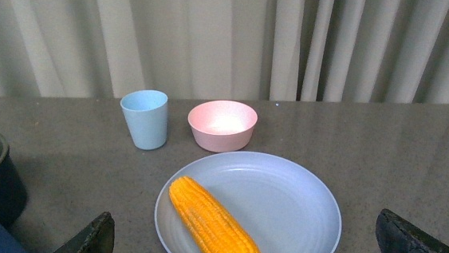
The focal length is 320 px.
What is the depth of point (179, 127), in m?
0.608
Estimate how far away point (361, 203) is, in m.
0.436
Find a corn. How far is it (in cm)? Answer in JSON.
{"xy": [226, 244], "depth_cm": 32.2}
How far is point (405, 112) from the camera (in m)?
0.664
